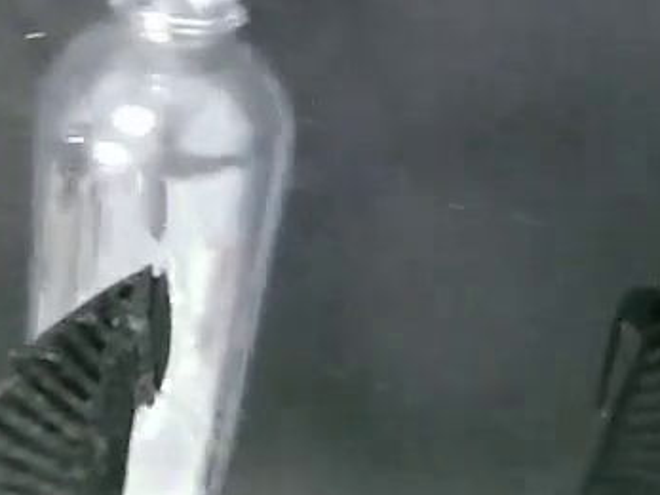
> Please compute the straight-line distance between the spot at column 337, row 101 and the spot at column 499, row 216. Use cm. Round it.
4
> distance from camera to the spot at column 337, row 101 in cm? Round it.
16
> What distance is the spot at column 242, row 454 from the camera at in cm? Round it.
22
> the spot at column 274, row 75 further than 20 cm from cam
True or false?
false
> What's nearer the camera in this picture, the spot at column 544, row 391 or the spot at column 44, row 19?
spot at column 44, row 19
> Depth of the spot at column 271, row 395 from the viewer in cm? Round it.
21
